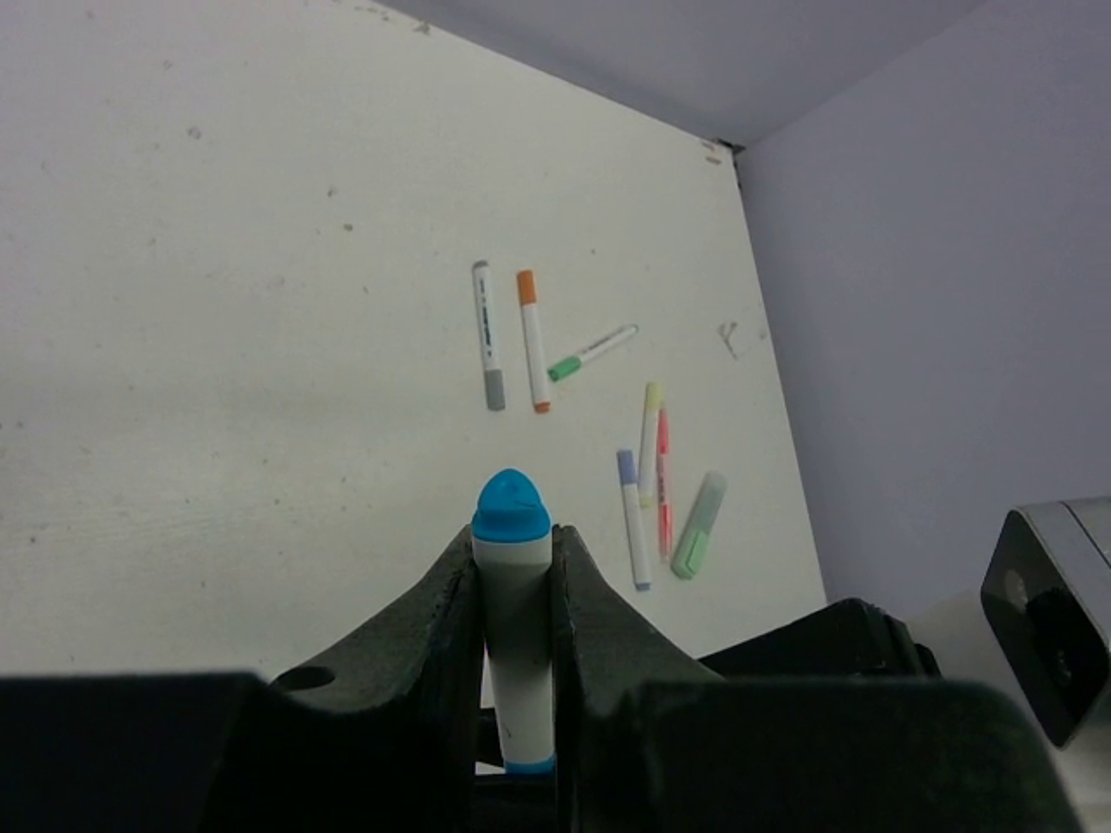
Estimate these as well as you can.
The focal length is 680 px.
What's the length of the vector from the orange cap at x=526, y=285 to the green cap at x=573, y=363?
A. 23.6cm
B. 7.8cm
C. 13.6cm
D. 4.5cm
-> B
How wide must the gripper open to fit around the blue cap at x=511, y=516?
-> 1.1cm
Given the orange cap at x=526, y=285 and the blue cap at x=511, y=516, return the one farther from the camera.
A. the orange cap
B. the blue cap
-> A
